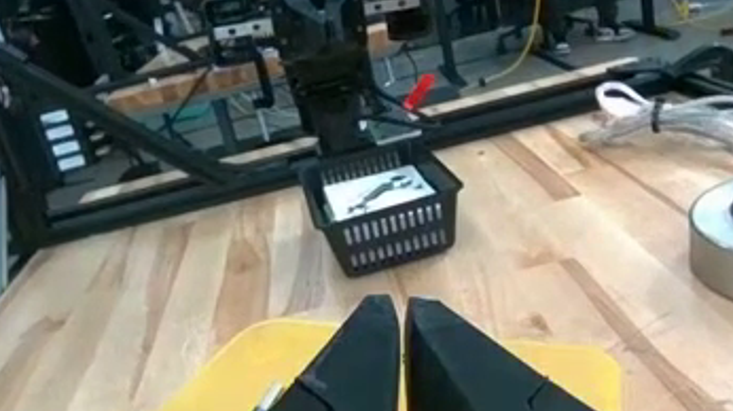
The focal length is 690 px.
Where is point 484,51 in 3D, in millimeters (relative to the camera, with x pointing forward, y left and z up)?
(4397, -736, 968)

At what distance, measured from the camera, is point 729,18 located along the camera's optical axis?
435.7 centimetres

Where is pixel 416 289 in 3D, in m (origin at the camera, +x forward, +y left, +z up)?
(0.489, -0.034, -0.059)

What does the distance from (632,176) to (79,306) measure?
486 millimetres

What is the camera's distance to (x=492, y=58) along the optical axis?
4.259m

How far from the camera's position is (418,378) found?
0.293 ft

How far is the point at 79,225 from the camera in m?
0.757

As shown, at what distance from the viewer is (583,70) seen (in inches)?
34.29

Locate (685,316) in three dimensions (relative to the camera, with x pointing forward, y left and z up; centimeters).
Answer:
(39.3, -18.0, -6.3)

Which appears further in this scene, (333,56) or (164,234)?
(164,234)

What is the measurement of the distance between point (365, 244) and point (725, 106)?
339 millimetres

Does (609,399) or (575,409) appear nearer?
(575,409)

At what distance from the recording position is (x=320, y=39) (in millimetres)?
535

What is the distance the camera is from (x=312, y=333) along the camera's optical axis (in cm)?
34.9

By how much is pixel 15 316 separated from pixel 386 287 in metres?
0.346

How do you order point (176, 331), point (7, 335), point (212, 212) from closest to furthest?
point (176, 331) < point (7, 335) < point (212, 212)

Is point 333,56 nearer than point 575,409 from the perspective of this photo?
No

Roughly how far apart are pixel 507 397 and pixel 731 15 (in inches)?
197.96

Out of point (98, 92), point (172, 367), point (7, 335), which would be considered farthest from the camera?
point (98, 92)

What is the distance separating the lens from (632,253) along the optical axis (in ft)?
1.543

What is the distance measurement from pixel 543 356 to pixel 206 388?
158 mm

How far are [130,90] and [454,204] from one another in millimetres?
1455

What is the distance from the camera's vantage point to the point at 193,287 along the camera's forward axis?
0.577 metres
